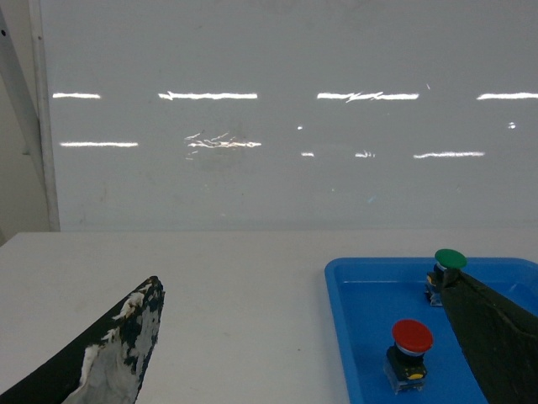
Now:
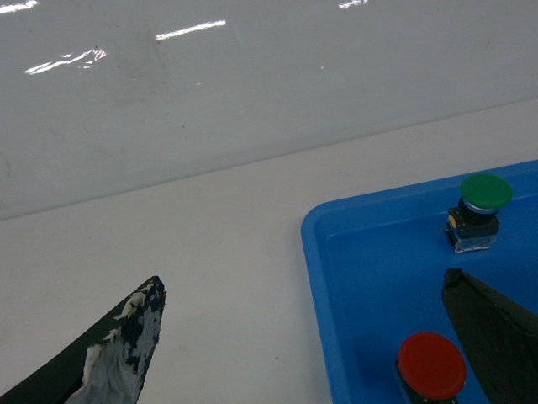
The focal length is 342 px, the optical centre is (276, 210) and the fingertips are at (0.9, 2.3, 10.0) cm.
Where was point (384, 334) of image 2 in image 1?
[379, 345]
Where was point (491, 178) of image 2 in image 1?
[454, 251]
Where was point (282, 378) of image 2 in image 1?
[303, 362]
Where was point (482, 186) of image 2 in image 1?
[449, 254]
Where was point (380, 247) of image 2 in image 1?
[379, 295]
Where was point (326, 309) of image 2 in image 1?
[342, 316]
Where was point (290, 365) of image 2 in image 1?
[309, 355]
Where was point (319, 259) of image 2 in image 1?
[338, 288]
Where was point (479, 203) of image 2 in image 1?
[447, 264]
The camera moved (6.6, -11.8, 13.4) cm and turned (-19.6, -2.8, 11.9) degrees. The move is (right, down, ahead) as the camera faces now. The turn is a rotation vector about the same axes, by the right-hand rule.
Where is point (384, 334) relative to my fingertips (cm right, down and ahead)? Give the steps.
In image 1: (379, 345)
Lens distortion: small
With the camera's turn undone = (379, 345) rotated by (19.6, 2.8, -11.9) degrees = (404, 199)
Disparity in y = 199 - 334 = -135 px
Pixels from centre = 199 - 210 = -11 px
Depth = (focal length × move down - pixels from centre × move ahead) / disparity = (342 × (-11.8) - (-11) × 13.4) / (-135) = (-4035.6 - (-147.4)) / (-135) = -3888.2 / (-135) = 28.8 cm
Right of the camera = (x - centre x) × depth / focal length = (384 - 276) × 28.8 / 342 = 9.1 cm
Down from the camera = (y - centre y) × depth / focal length = (334 - 210) × 28.8 / 342 = 10.4 cm
From the fingertips = (right, down, depth) - fingertips = (9.1, 10.4, 28.8) - (0.9, 2.3, 10.0) = (8.2, 8.1, 18.8) cm
Between the fingers? no
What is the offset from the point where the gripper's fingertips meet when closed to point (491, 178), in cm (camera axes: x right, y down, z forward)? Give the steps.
In image 1: (454, 251)
Lens distortion: small
With the camera's turn undone = (454, 251) rotated by (19.6, 2.8, -11.9) degrees = (475, 90)
Disparity in y = 90 - 178 = -88 px
Pixels from centre = 90 - 210 = -120 px
Depth = (focal length × move down - pixels from centre × move ahead) / disparity = (342 × (-11.8) - (-120) × 13.4) / (-88) = (-4035.6 - (-1608)) / (-88) = -2427.6 / (-88) = 27.6 cm
Right of the camera ≈ 17.5 cm
Down from the camera ≈ -2.7 cm
From the fingertips = (right, down, depth) - fingertips = (17.5, -2.7, 27.6) - (0.9, 2.3, 10.0) = (16.6, -5.0, 17.6) cm
Between the fingers? no
